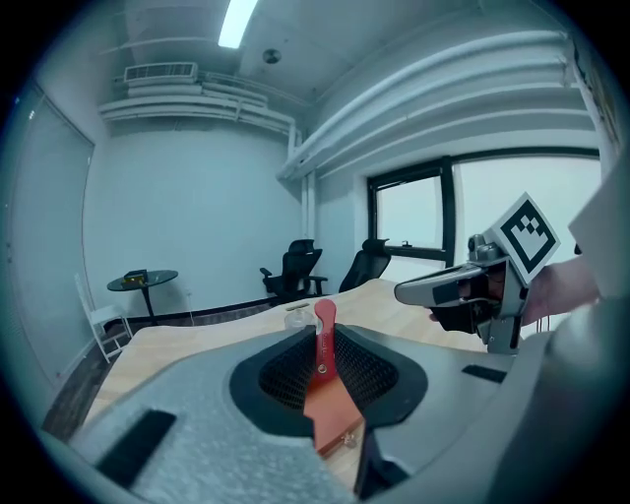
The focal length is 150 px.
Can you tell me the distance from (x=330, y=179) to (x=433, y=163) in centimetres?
128.6

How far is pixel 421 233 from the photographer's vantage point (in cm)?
132.5

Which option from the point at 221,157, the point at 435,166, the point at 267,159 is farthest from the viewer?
the point at 267,159

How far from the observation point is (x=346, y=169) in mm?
1693

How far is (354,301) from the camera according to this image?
2.311 feet

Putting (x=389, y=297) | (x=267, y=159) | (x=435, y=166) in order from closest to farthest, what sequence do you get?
(x=389, y=297), (x=435, y=166), (x=267, y=159)

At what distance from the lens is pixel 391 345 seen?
0.223 feet

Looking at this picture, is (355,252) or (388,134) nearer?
(388,134)

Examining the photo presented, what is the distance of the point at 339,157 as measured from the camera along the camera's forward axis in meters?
1.64

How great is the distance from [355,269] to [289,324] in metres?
1.27

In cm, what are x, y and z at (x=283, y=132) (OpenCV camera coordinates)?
(-54.7, -181.9, 186.4)

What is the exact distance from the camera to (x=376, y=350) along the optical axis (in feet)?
0.22

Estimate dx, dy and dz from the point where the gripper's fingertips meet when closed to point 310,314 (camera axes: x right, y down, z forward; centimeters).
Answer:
(-2.7, 8.8, 21.2)

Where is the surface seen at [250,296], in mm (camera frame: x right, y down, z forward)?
(-1022, 664, 2055)

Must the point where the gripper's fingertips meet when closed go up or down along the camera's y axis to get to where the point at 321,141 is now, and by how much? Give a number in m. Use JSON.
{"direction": "up", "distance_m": 1.160}

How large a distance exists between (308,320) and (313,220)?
181.1 centimetres

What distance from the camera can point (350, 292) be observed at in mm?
819

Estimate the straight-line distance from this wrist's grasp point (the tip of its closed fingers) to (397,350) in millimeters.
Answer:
57

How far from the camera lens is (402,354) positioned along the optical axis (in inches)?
2.34

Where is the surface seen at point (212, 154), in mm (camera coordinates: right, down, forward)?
(-1476, -1359, 1571)

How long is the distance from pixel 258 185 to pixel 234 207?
1.564 feet

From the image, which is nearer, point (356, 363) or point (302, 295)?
point (356, 363)

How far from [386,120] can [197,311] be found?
9.811 ft

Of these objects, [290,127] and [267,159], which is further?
[267,159]

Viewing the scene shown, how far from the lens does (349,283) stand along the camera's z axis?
1440mm

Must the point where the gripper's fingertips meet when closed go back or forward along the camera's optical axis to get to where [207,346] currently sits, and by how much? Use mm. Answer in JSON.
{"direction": "forward", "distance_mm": 241}

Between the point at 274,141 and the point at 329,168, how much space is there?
110.3 cm
